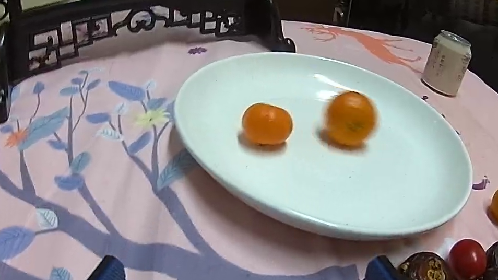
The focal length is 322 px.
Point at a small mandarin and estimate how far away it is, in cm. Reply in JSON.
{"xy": [266, 123], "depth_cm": 23.5}
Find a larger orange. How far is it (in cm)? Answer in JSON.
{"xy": [351, 118], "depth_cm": 25.7}
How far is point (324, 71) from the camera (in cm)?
35.1
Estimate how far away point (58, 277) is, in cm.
15.8
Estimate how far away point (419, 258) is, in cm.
17.2
